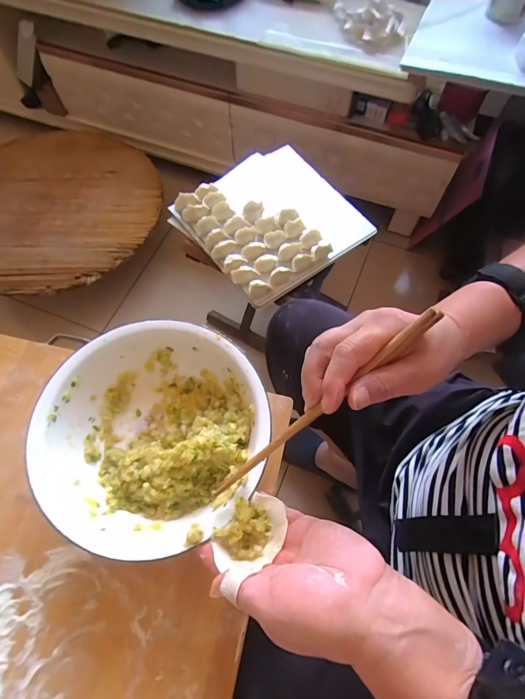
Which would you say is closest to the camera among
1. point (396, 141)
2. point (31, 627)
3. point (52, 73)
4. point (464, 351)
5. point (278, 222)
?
point (464, 351)

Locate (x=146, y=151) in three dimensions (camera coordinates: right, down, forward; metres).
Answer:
(-0.369, -0.628, 1.215)

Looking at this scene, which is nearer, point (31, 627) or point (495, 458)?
point (495, 458)

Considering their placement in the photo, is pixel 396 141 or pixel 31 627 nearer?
pixel 31 627

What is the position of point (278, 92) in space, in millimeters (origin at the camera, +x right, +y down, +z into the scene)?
(42, -636, 946)

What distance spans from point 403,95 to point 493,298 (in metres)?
0.718

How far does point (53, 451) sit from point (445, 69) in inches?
36.52

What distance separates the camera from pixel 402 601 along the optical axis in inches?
8.95

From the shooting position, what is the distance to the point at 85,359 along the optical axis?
0.386m

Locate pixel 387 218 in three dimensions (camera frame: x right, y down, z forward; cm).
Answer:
(36.2, -37.0, 106.7)

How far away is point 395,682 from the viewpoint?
206 mm

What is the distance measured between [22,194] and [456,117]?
1.119 metres

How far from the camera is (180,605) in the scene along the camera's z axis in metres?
0.345

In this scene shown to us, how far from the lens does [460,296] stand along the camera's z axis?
325 millimetres

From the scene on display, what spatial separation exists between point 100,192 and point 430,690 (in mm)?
1149

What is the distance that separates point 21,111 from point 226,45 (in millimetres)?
837

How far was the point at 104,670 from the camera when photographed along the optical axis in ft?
1.056

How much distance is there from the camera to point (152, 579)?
351 millimetres

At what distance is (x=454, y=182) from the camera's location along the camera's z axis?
87.0cm

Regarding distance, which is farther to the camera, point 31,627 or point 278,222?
point 278,222

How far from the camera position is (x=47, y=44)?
1.091 meters

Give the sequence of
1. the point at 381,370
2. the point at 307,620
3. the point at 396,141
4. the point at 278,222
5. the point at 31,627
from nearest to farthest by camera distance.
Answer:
1. the point at 307,620
2. the point at 381,370
3. the point at 31,627
4. the point at 278,222
5. the point at 396,141

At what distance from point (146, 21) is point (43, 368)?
92.8cm
